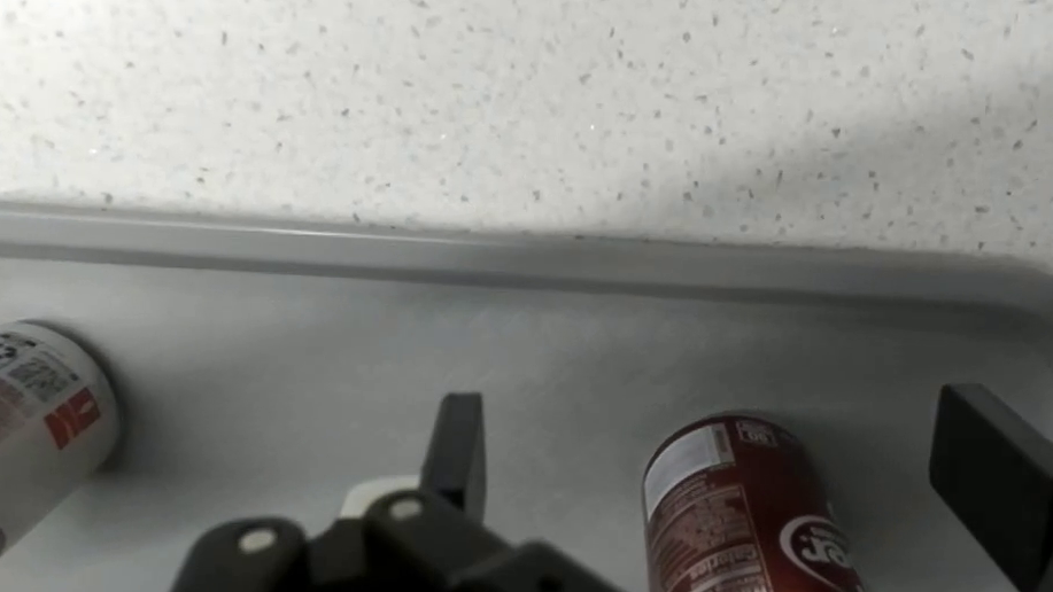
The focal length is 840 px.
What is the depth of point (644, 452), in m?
0.279
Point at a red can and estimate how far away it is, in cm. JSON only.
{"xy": [745, 539], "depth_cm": 20.8}
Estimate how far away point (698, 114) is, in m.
0.242
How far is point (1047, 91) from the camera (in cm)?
23.4
